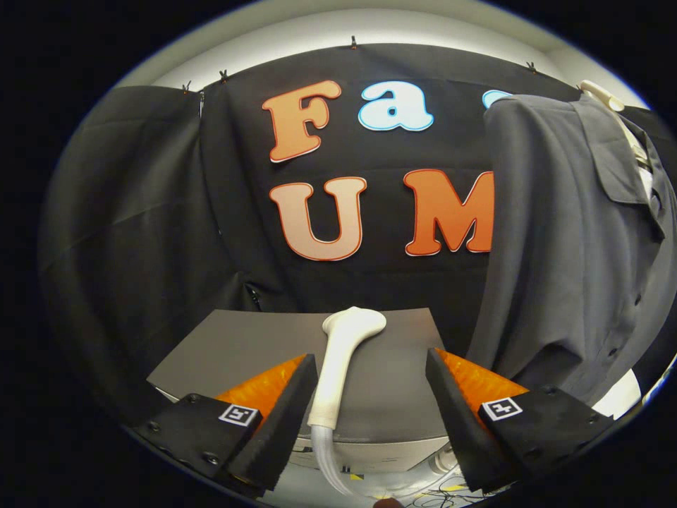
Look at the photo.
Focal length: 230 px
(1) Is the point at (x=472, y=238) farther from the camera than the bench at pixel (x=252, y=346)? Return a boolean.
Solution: true
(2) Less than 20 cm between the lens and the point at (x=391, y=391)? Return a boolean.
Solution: false
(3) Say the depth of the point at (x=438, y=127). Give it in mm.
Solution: 610 mm
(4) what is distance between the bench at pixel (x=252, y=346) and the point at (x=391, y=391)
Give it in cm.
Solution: 27.1 cm
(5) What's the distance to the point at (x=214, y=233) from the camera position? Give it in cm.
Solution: 83.6 cm
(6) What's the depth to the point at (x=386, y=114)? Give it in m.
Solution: 0.633 m
